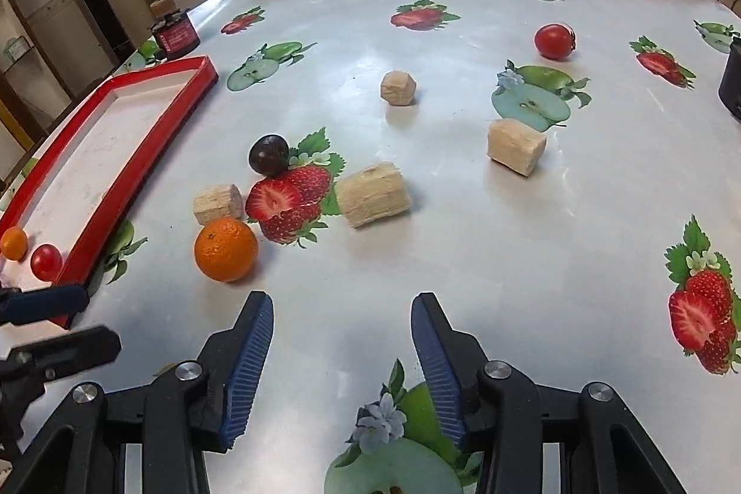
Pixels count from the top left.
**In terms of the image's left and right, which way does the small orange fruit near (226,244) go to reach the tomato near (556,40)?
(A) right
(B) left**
A

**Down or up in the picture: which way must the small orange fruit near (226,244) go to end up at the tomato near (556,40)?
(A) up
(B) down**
A

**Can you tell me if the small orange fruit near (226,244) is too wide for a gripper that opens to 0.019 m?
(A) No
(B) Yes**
B

